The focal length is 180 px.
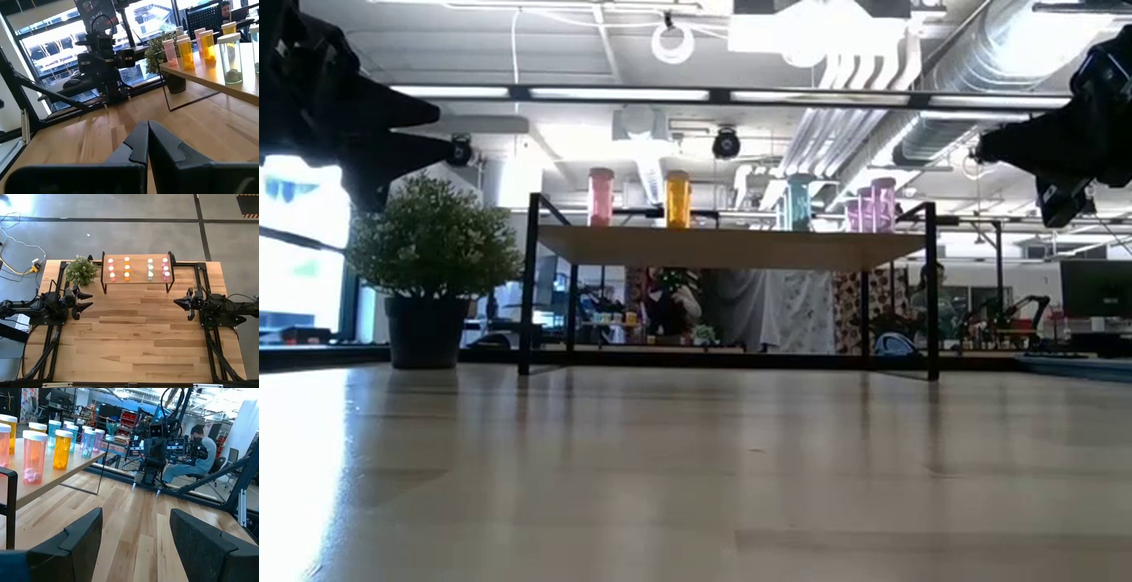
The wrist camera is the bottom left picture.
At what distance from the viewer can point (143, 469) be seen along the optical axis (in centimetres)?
81.2

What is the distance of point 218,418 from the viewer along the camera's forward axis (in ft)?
12.816

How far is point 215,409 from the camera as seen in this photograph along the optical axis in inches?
151.96

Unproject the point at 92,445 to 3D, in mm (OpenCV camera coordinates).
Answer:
(-88, -93, 414)

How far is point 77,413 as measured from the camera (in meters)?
4.057

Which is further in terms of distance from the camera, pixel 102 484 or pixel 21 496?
pixel 102 484

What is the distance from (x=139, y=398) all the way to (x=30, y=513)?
397.4 centimetres

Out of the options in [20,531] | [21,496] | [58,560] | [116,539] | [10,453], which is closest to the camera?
[58,560]

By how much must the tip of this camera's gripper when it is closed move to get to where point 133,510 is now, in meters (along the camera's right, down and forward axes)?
(0.006, 0.059, 0.442)

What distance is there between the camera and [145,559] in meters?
0.359

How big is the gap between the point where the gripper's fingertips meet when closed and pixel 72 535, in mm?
51

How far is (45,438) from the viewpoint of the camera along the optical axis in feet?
0.665

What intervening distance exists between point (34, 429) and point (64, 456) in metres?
0.062

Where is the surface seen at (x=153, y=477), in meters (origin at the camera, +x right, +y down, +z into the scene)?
(0.105, -0.032, 0.763)

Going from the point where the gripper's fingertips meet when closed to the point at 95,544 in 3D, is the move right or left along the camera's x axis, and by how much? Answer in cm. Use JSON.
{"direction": "left", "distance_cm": 2.3}

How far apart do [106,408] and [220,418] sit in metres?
2.523

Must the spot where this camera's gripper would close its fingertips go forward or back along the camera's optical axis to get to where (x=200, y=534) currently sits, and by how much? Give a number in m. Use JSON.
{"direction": "back", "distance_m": 0.034}

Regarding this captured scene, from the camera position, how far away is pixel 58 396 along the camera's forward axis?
404.9 cm

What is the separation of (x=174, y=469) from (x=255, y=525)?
423mm

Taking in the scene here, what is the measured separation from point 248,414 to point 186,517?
15.381 feet

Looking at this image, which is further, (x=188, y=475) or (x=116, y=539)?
(x=188, y=475)

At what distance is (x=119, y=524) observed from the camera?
454 mm

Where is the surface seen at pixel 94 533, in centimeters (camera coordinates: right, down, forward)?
(-1.7, 2.3, 8.3)

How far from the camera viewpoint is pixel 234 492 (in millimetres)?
731

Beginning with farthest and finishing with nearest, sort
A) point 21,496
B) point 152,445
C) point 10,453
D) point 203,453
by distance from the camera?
point 152,445 → point 203,453 → point 10,453 → point 21,496

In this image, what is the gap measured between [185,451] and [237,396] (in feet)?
13.660

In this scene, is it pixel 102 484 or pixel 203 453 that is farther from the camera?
pixel 102 484
